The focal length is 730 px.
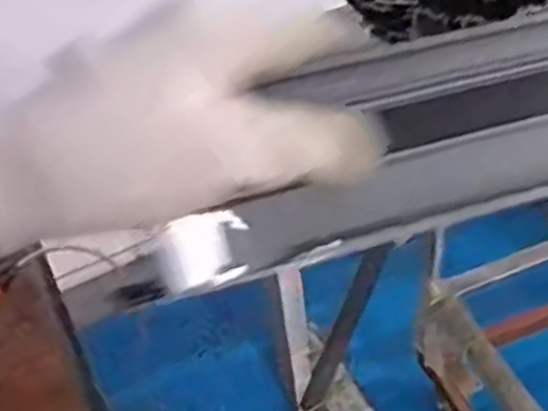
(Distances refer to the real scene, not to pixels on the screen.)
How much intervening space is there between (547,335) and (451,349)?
0.496 meters

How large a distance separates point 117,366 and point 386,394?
2.043 feet

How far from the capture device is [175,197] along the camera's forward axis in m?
0.234

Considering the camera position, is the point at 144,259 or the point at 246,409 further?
the point at 144,259

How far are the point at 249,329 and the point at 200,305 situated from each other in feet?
0.437

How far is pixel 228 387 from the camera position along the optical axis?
1.654m

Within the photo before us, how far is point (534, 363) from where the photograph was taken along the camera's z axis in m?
1.671

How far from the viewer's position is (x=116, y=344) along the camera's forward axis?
170.5cm

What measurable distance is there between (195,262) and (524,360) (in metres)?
0.828

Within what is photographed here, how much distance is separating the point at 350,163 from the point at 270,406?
142.7cm

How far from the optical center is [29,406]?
838mm

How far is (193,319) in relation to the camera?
1717 millimetres

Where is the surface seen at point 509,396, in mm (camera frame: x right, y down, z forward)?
(400, 324, 1203)

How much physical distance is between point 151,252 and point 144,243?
0.029 meters

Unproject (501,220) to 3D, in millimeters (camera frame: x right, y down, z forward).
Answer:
(447, 29, 1412)

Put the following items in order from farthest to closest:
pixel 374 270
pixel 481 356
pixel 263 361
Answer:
pixel 263 361, pixel 374 270, pixel 481 356

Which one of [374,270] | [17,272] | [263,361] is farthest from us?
[263,361]

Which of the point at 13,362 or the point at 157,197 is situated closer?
the point at 157,197

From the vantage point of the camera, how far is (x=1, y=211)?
0.227 m

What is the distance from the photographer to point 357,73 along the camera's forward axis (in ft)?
0.874

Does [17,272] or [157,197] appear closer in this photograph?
[157,197]

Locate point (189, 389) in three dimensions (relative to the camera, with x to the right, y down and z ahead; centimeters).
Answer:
(-19.2, 42.2, 166.3)

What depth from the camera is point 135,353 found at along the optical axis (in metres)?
1.701
